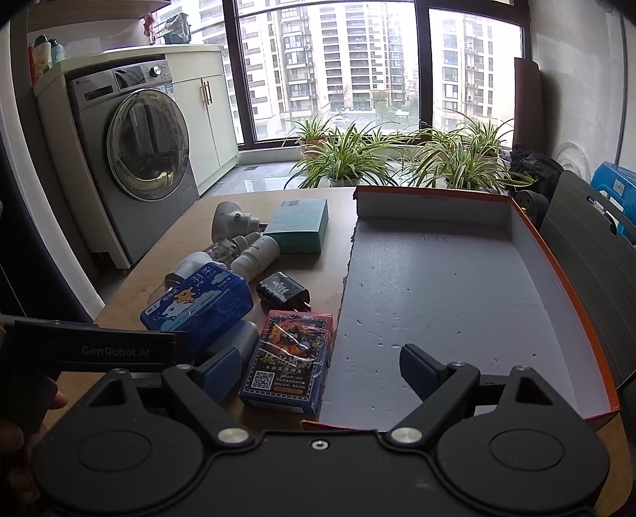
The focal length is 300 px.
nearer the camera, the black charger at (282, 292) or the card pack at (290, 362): the card pack
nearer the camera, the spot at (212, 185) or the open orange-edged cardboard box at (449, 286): the open orange-edged cardboard box at (449, 286)
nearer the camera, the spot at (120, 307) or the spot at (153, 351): the spot at (153, 351)
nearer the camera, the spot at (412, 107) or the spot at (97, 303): the spot at (97, 303)
